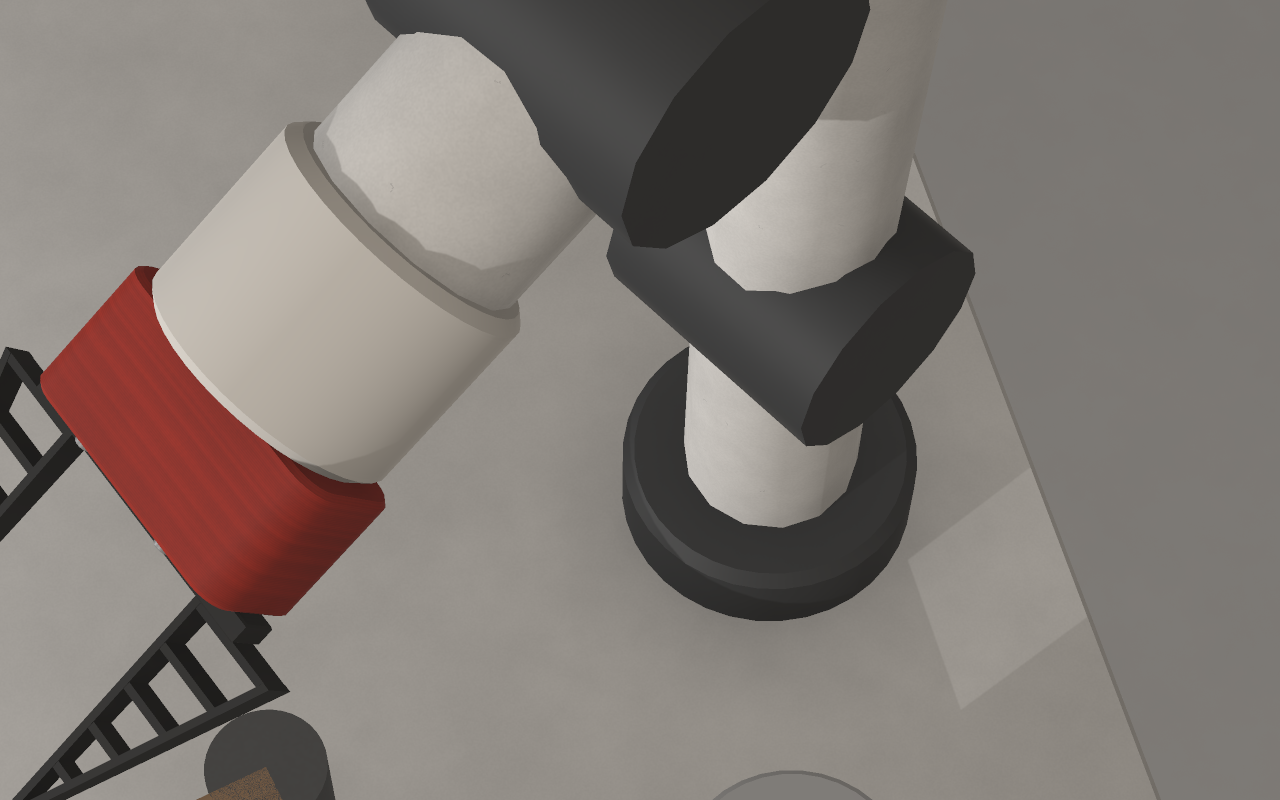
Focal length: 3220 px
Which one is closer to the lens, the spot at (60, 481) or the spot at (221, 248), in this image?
the spot at (221, 248)
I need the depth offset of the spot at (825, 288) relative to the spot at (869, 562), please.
-149 millimetres
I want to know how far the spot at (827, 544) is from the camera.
1107 millimetres
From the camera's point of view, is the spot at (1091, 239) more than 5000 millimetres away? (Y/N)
N
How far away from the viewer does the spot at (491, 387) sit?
1174 millimetres
